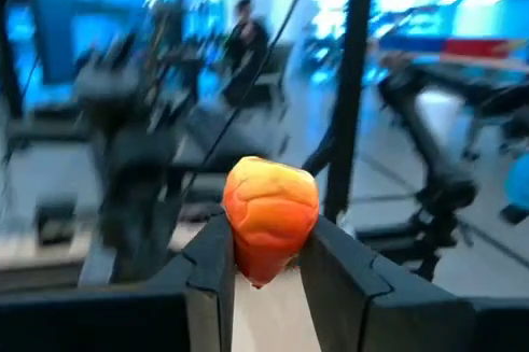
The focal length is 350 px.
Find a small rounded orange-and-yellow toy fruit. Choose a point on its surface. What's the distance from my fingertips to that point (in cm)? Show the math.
Where the fingertips would meet: pixel (267, 222), depth ≈ 11.0 cm
Small rounded orange-and-yellow toy fruit: pixel (268, 211), depth ≈ 8.8 cm
Ahead = object depth - fingertip depth = 8.8 - 11.0 = -2.2 cm
Right of the fingertips ≈ -0.2 cm
Down from the fingertips ≈ -0.7 cm
Straight-line distance = √(ahead² + right² + down²) = √((-2.2)² + (-0.2)² + (-0.7)²) = 2.3 cm
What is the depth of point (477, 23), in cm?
381.2
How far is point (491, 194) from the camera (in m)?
2.761
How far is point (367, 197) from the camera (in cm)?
271.9
